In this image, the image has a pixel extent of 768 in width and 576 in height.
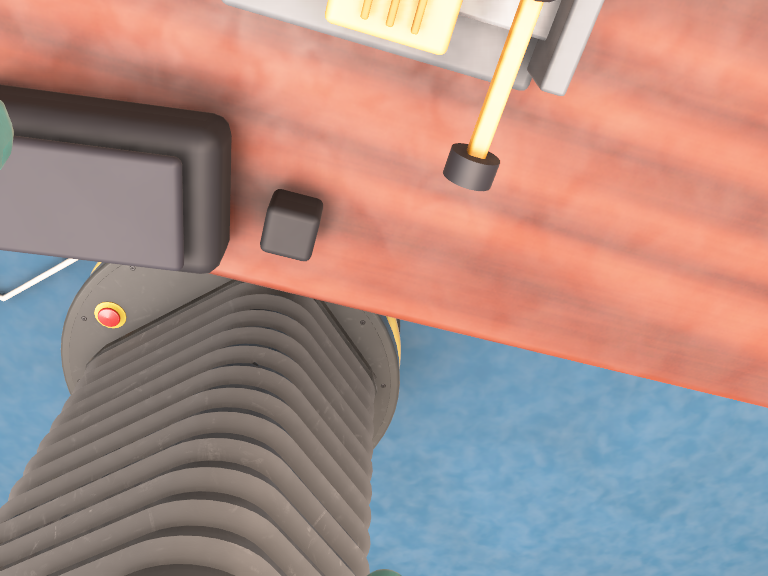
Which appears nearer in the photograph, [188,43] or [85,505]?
[188,43]

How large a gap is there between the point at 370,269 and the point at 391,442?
45.89 inches

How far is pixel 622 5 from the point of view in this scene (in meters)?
0.322

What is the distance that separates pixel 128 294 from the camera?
1021 millimetres

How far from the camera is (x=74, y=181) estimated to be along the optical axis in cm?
31.5

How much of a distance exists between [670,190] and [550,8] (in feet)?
0.429

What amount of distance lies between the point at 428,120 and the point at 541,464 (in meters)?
1.323

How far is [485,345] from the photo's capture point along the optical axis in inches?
53.90

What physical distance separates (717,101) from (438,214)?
15.2 centimetres

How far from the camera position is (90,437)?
846mm

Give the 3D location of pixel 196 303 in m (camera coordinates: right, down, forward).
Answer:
(-0.278, 0.023, 1.010)

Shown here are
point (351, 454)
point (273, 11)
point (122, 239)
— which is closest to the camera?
point (273, 11)

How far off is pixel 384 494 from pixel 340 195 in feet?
4.367

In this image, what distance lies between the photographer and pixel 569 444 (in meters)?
1.505

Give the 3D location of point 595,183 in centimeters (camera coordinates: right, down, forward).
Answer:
(11.4, -5.6, 36.8)

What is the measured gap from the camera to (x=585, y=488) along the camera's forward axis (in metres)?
1.575

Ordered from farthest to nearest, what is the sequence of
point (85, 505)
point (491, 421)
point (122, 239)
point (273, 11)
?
point (491, 421)
point (85, 505)
point (122, 239)
point (273, 11)

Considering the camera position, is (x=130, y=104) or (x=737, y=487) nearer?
(x=130, y=104)

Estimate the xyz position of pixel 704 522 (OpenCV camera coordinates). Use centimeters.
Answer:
(76.5, 56.0, 163.0)

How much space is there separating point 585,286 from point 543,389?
3.505 feet

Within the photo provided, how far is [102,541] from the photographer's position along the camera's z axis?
64.5cm

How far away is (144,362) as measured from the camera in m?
0.944

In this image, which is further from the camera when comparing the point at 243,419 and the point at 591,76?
the point at 243,419
